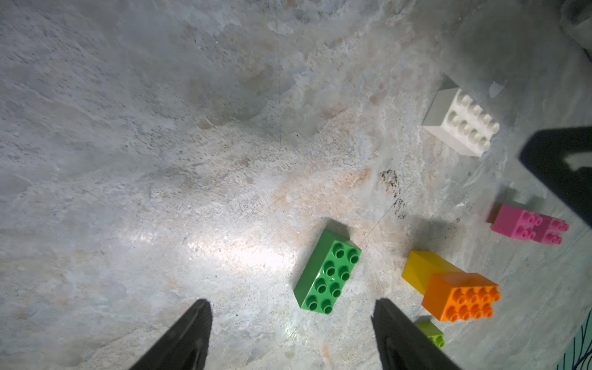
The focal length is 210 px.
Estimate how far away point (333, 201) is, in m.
0.183
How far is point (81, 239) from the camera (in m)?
0.133
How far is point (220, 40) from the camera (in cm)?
12.9
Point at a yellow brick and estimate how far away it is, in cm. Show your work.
Pixel: (426, 264)
Endpoints: (419, 292), (440, 257)
Apparent size = sqrt((440 - 419)^2 + (292 - 257)^2) = 41 px
True size ≈ 4.2 cm
Distance from the camera = focal length * true size / apparent size = 210 * 4.2 / 41 = 21.5 cm
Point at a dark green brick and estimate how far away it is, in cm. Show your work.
Pixel: (336, 255)
Endpoints: (308, 310), (344, 237)
Apparent size = sqrt((344 - 308)^2 + (310 - 237)^2) = 81 px
True size ≈ 6.6 cm
Distance from the camera = focal length * true size / apparent size = 210 * 6.6 / 81 = 17.1 cm
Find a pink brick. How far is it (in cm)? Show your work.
Pixel: (515, 222)
Endpoints: (513, 238), (521, 209)
Apparent size = sqrt((521 - 513)^2 + (238 - 209)^2) = 30 px
True size ≈ 3.2 cm
Distance from the camera = focal length * true size / apparent size = 210 * 3.2 / 30 = 22.4 cm
